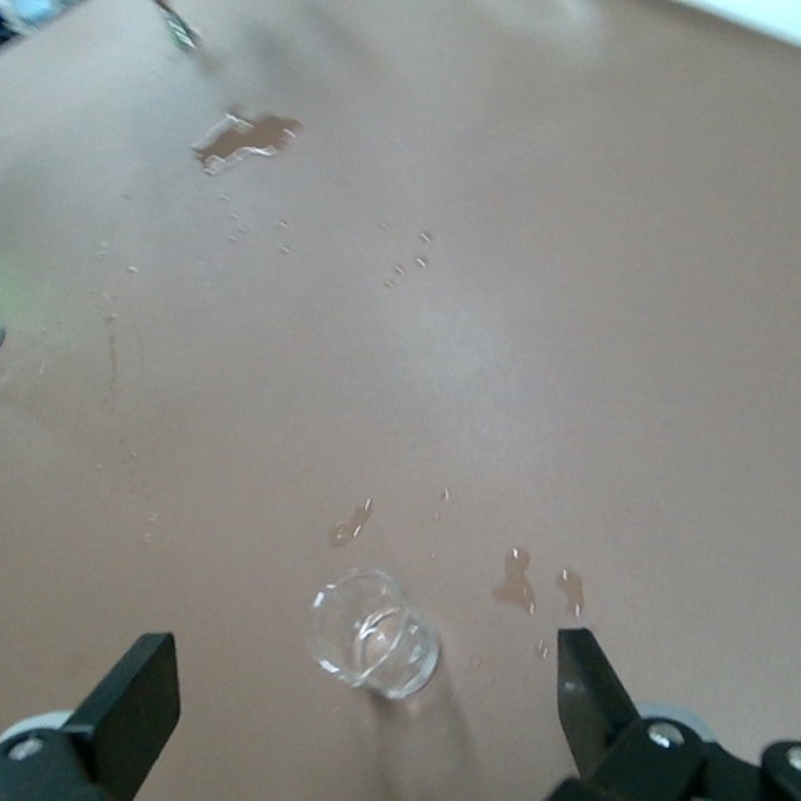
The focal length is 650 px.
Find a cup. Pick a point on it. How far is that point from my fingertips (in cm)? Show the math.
Where the fingertips would meet: pixel (370, 638), depth ≈ 16.4 cm
Cup: pixel (372, 641), depth ≈ 35.4 cm
Forward = object depth − fingertip depth = 35.4 − 16.4 = 19.0 cm
Right of the fingertips ≈ -1.1 cm
Down from the fingertips ≈ 7.1 cm
Distance = √(forward² + right² + down²) = √(19.0² + (-1.1)² + 7.1²) = 20.3 cm
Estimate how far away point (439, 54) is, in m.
0.718
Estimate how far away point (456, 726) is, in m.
0.315
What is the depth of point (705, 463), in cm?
34.4
